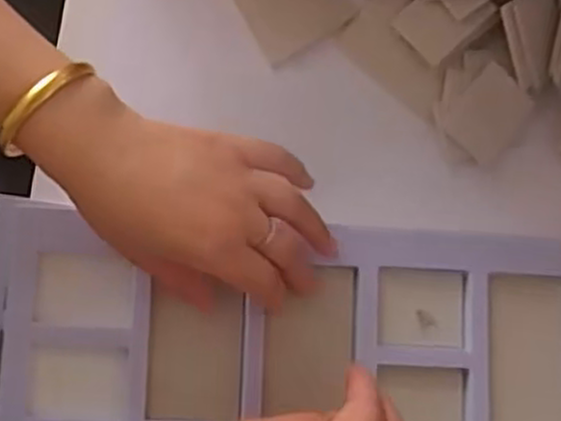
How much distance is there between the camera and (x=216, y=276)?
0.394m

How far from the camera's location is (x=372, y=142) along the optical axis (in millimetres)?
483

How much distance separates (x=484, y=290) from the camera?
0.471 metres

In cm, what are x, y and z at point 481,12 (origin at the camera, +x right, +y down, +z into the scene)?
(12.2, -12.2, 48.5)

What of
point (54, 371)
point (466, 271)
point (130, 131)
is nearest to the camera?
point (130, 131)

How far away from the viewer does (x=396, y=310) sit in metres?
0.462

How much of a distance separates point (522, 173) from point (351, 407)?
0.637 feet

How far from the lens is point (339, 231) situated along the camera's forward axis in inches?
17.92

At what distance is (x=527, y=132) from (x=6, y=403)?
34.7 centimetres

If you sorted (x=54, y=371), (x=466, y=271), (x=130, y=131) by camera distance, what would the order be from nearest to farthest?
(x=130, y=131) < (x=54, y=371) < (x=466, y=271)

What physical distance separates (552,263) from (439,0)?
0.172m

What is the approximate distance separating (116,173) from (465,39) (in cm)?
24.4

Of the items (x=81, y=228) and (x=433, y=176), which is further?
(x=433, y=176)

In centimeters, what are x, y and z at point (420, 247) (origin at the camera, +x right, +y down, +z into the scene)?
(8.1, 2.1, 46.6)

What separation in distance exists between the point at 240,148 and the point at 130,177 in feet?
0.222

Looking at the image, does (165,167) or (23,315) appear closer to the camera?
(165,167)

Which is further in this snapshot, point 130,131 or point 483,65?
point 483,65

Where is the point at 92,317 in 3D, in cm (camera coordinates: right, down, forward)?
(-10.6, 6.0, 42.7)

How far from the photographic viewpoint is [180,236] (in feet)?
1.229

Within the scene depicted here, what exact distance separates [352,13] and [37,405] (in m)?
0.300

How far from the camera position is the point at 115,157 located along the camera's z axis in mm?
360

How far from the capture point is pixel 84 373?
425mm

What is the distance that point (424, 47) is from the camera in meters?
0.485
